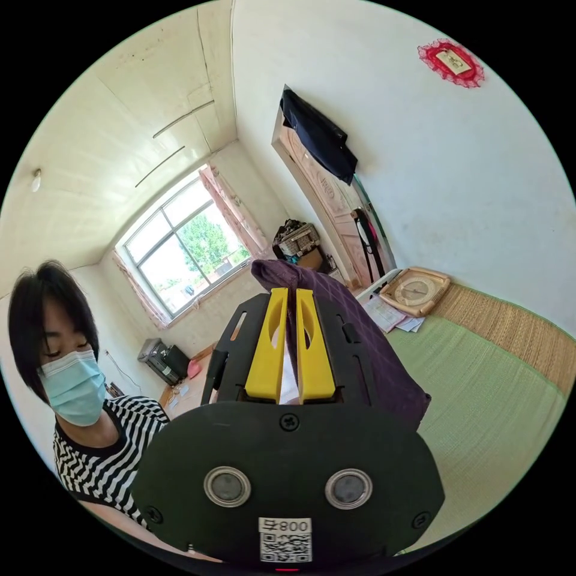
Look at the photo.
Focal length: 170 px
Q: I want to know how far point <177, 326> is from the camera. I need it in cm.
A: 313.1 cm
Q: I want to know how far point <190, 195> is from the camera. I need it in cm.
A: 270.2 cm
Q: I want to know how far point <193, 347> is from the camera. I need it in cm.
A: 325.1 cm
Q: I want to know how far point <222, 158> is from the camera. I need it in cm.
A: 245.9 cm
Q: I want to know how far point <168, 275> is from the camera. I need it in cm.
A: 300.8 cm
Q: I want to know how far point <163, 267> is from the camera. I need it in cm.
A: 294.6 cm
